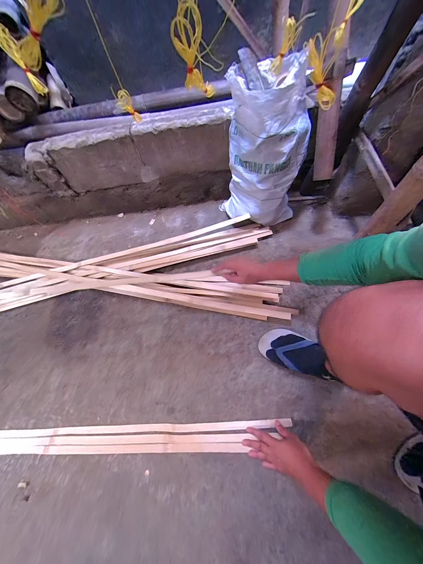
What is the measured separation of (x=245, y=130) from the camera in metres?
0.59

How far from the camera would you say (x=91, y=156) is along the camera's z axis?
0.74 metres

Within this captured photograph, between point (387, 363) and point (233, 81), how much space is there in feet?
2.22

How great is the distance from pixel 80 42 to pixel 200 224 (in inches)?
32.54

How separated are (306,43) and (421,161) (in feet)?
1.65

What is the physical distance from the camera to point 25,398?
69.0 centimetres

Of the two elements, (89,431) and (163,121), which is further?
(163,121)

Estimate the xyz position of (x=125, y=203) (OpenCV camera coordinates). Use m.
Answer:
(-0.413, -0.377, 0.942)

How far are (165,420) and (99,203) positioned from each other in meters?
0.95

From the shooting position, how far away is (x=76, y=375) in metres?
0.70

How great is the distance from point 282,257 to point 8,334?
1.17 m

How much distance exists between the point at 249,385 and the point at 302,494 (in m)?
0.27

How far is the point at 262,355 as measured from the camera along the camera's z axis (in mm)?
654

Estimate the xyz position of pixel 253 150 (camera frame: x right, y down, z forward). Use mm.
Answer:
(131, -404, 606)

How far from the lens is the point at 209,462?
555 millimetres

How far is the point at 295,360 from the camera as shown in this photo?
0.60m

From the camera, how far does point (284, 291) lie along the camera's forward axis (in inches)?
29.14

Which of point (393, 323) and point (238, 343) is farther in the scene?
point (238, 343)

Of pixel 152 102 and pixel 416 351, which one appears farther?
pixel 152 102

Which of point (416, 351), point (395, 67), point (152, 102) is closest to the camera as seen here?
point (416, 351)

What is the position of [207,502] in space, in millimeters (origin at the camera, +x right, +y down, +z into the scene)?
(-11, 586, 524)

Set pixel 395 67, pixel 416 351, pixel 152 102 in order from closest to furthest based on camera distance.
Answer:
pixel 416 351 < pixel 395 67 < pixel 152 102

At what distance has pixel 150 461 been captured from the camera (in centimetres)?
57.4
